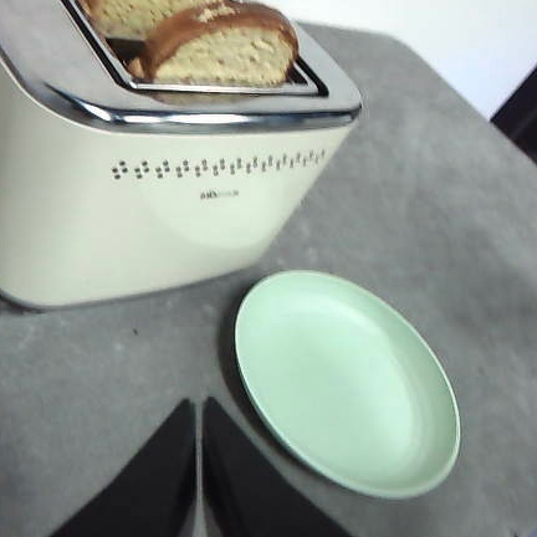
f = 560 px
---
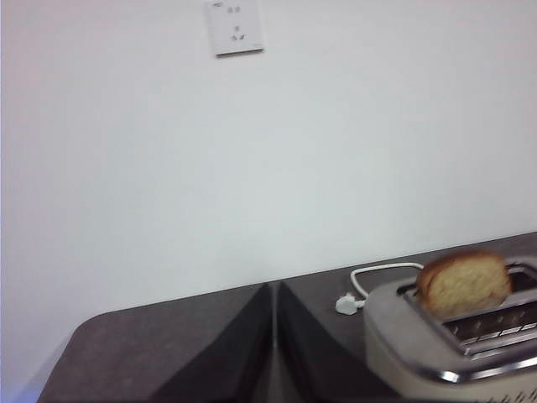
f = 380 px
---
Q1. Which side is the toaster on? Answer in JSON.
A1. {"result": "right"}

